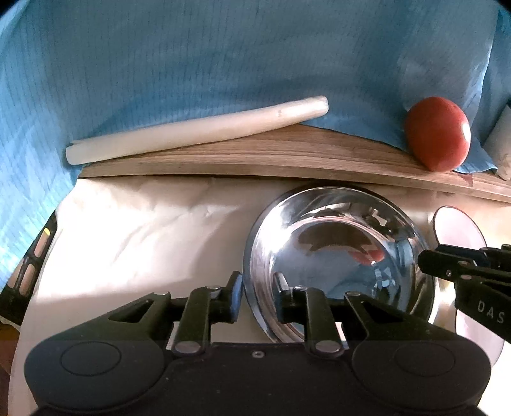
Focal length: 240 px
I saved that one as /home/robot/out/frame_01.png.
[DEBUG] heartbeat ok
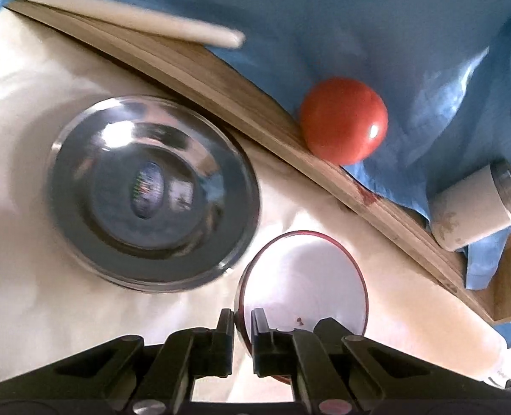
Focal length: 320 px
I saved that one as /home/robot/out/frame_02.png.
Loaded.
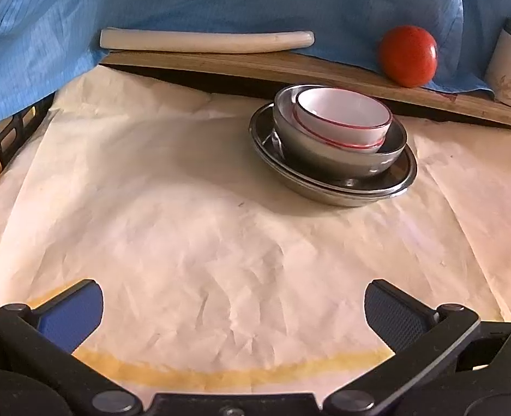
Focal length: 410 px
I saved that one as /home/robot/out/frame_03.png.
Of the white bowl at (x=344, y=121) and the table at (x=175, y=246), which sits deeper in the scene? the white bowl
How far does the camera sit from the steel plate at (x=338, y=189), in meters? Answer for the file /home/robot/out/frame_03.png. The depth is 0.313 m.
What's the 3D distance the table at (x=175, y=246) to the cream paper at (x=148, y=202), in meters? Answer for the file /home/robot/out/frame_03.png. I'd say 0.049 m.
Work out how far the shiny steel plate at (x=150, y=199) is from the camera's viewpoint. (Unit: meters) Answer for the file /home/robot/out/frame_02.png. Its depth is about 0.227 m.
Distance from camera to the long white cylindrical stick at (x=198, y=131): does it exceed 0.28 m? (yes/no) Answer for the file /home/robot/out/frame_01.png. no
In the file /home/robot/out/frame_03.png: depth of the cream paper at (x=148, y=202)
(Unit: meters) It's roughly 0.301 m from the lens.
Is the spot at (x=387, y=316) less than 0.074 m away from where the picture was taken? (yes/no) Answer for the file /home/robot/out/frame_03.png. no
